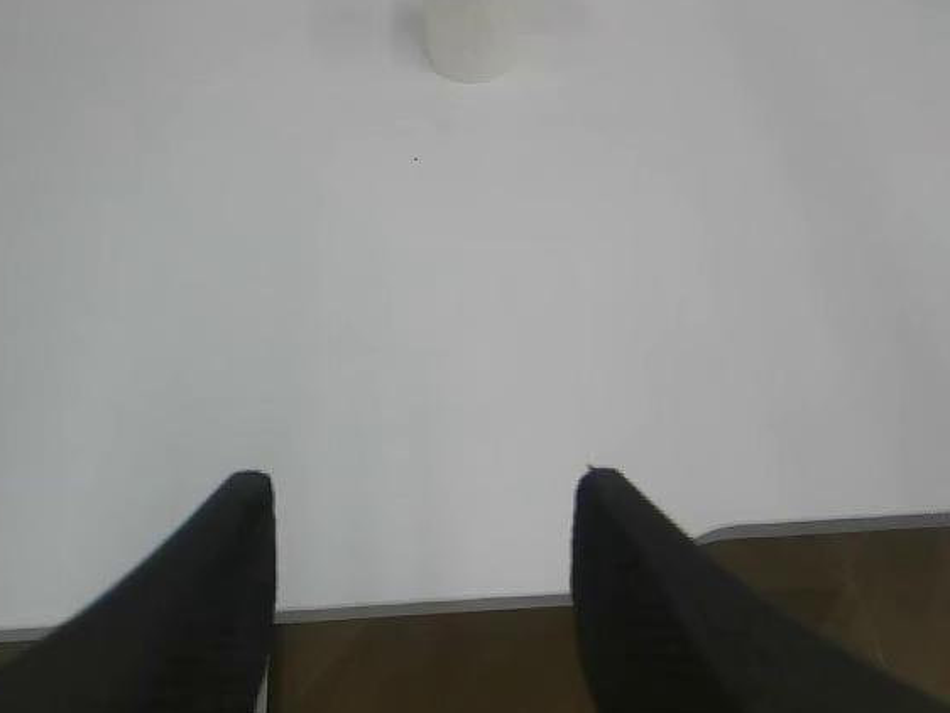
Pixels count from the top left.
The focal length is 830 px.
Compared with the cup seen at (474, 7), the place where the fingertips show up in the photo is lower.
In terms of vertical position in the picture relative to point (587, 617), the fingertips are further up.
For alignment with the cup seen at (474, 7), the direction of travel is right.
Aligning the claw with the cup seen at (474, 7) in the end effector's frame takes 3.3 centimetres to the right and 6.6 centimetres up.
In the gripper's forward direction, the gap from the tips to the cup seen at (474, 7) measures 42.4 centimetres.
